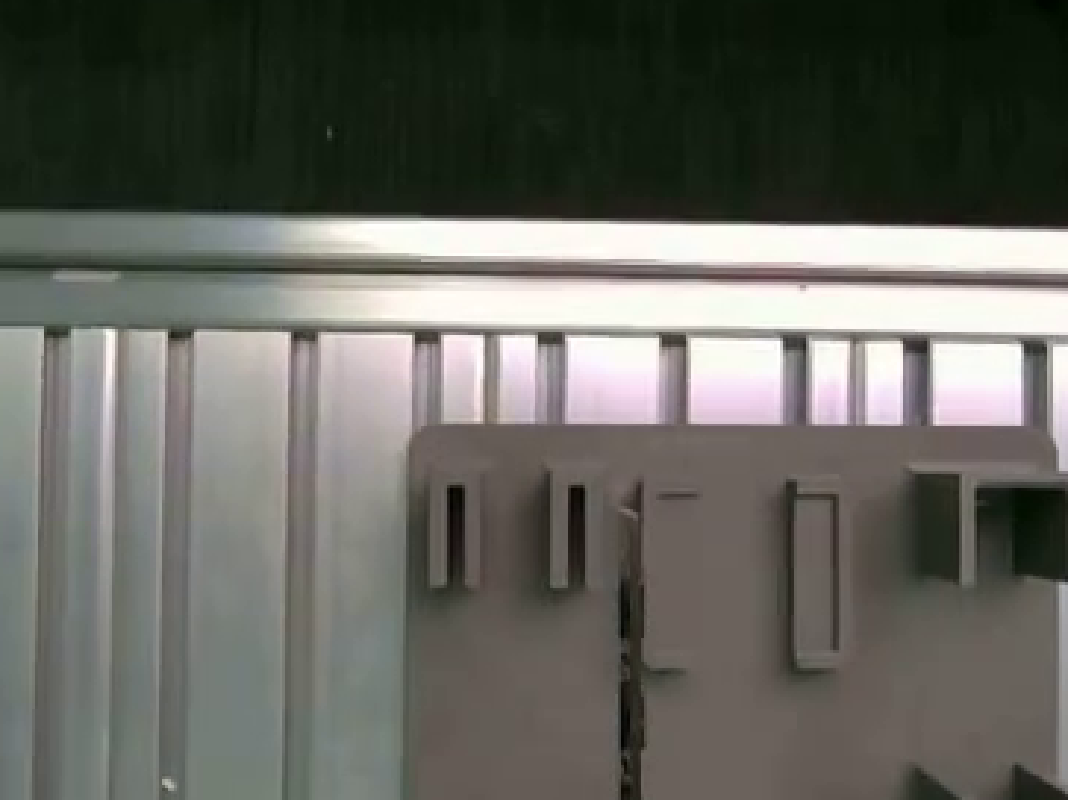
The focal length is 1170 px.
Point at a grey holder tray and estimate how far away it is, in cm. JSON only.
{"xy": [851, 601], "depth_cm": 36.9}
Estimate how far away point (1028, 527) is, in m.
0.36
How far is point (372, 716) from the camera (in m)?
0.37
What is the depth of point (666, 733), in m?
0.37
